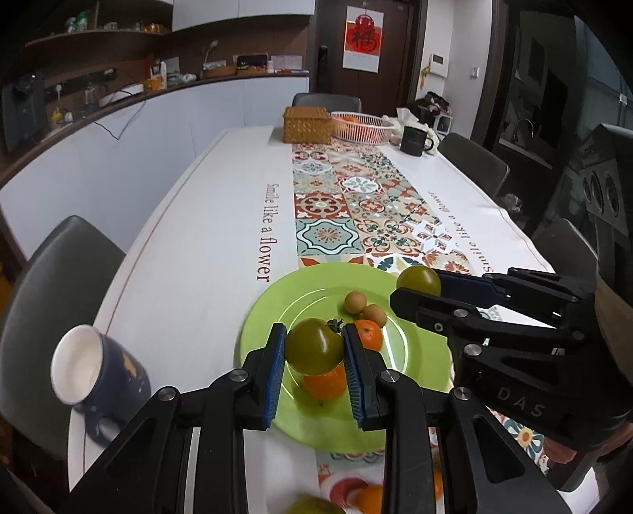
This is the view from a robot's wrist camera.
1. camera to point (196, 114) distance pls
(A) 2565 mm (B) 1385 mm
B
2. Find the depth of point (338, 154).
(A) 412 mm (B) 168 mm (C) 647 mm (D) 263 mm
C
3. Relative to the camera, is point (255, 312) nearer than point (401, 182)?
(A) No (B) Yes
B
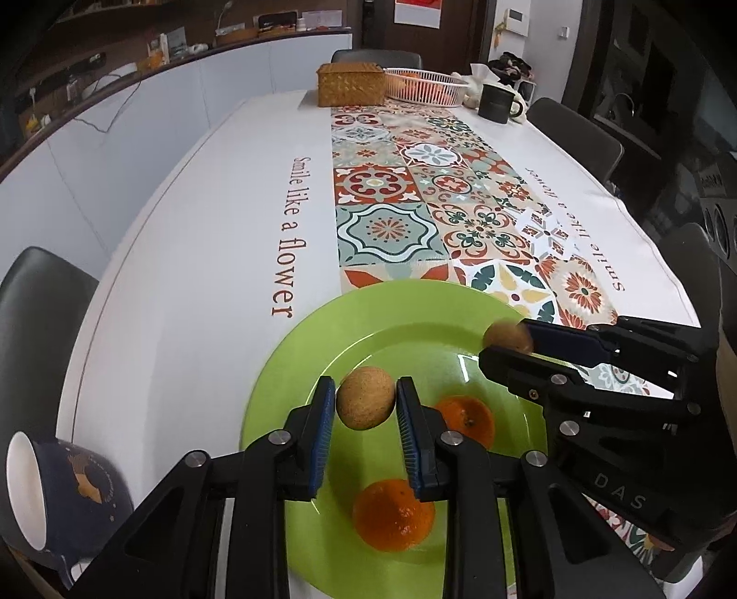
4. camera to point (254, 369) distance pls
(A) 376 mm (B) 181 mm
B
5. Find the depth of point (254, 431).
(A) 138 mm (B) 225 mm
A
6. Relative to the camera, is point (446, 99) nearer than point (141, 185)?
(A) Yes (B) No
A
